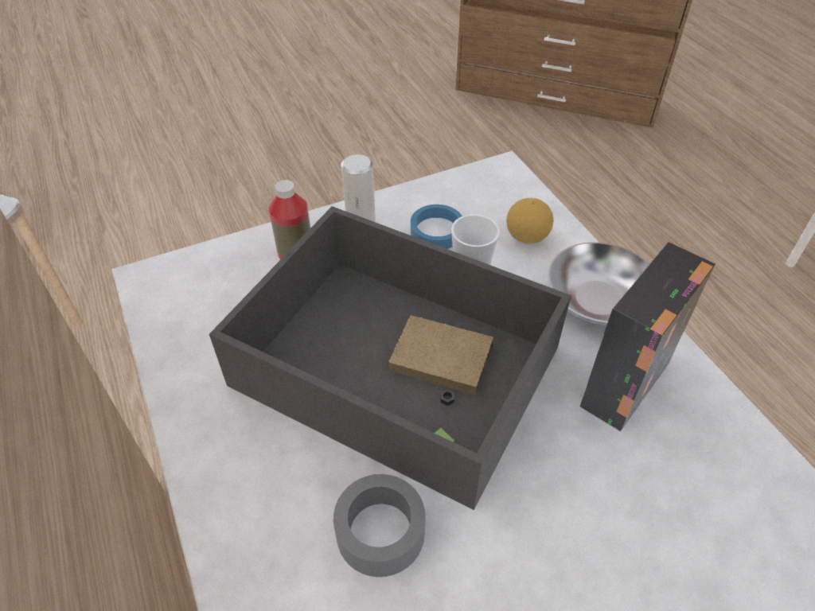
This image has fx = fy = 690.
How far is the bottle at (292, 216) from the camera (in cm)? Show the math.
Physical span ≈ 6.1 cm
Edges: (271, 221), (308, 214)
Span in the image = √((308 − 271)² + (221 − 214)²) = 38 px
Distance from the camera = focal length × physical span / span in the image = 690 × 6.1 / 38 = 110.8 cm
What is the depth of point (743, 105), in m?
2.838
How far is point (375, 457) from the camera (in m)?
0.917
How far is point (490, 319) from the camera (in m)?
1.067
